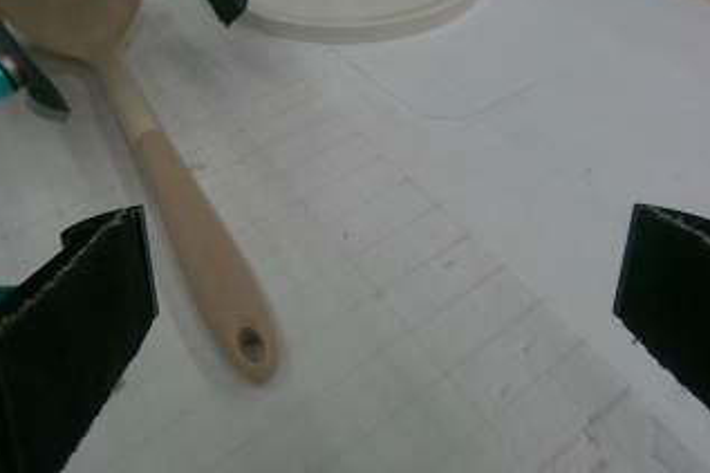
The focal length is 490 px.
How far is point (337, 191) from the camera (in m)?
0.22
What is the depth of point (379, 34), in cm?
29.9
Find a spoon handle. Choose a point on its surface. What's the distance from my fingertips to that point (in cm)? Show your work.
Where the fingertips would meet: at (369, 232), depth ≈ 11.2 cm
Spoon handle: at (213, 265), depth ≈ 18.3 cm
Ahead = object depth - fingertip depth = 18.3 - 11.2 = 7.1 cm
Right of the fingertips ≈ -5.3 cm
Down from the fingertips ≈ 1.7 cm
Distance = √(ahead² + right² + down²) = √(7.1² + (-5.3)² + 1.7²) = 9.0 cm
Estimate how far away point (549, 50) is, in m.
0.29
